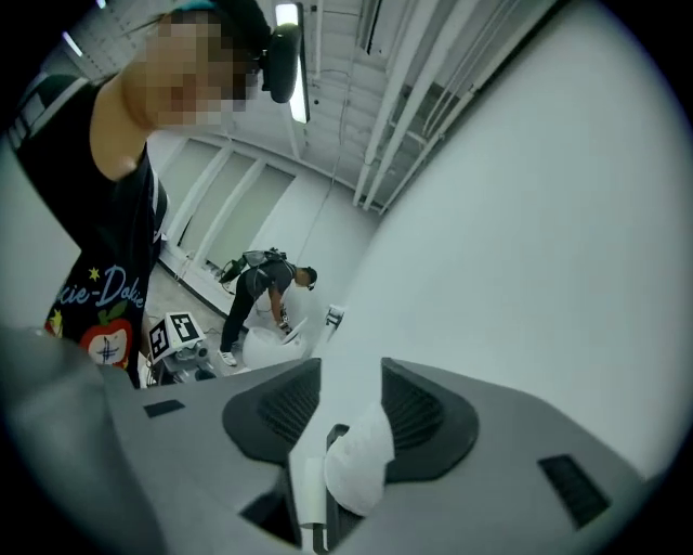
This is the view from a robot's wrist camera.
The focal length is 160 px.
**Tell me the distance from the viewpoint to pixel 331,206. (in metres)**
Approx. 2.4 m

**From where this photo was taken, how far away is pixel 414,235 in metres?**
Approx. 0.7 m

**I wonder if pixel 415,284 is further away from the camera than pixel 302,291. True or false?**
False

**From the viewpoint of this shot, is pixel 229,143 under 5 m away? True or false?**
True

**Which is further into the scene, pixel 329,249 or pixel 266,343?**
Pixel 329,249

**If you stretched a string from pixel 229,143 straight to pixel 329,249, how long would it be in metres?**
Approx. 3.1 m

